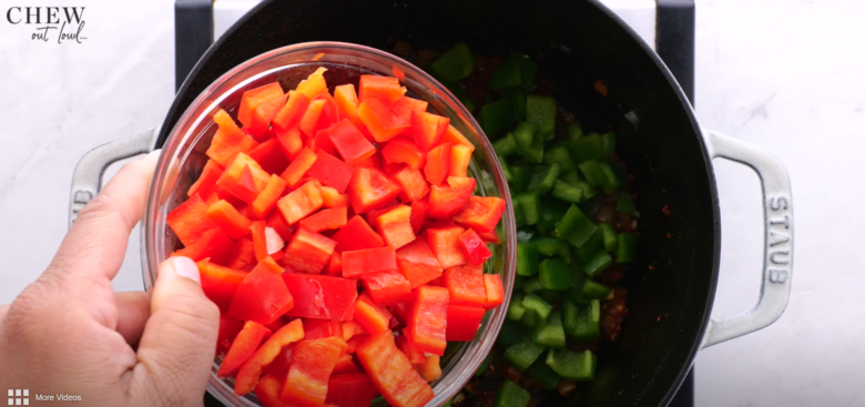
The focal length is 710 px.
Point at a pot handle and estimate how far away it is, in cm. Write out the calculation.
Pixel: (772, 240)
Edges: (759, 328), (761, 149)
Span in pixels = √((761 − 759)² + (328 − 149)²) = 179 px
True span ≈ 8.5 cm
Distance from the camera = focal length × true span ÷ span in pixels = 710 × 8.5 ÷ 179 = 33.7 cm
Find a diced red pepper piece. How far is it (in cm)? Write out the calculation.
Pixel: (266, 356)
Edges: (234, 393), (299, 319)
Span in pixels = √((299 − 234)² + (393 − 319)²) = 98 px
True span ≈ 3.7 cm
Distance from the camera = focal length × true span ÷ span in pixels = 710 × 3.7 ÷ 98 = 26.8 cm
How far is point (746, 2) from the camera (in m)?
0.409
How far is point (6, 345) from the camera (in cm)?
25.4
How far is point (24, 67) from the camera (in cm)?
40.7
